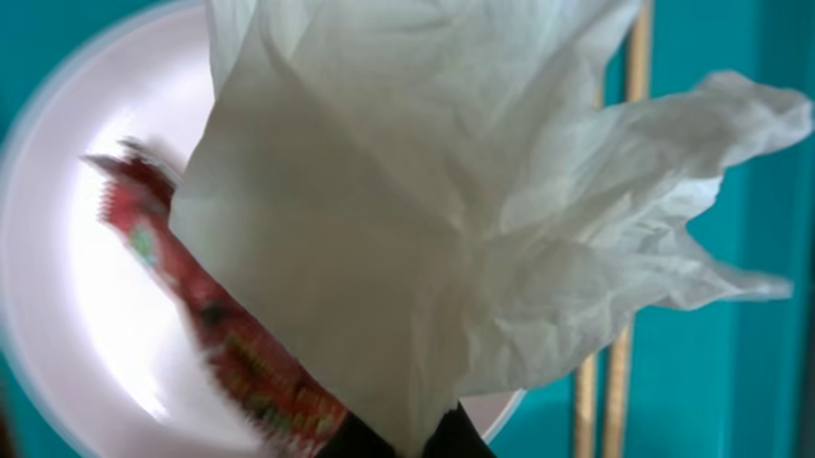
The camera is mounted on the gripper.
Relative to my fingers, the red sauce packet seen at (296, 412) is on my left.
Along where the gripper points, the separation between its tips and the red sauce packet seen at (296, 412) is 3.1 cm.
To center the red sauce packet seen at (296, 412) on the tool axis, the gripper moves 3.9 cm to the left and 5.0 cm down.
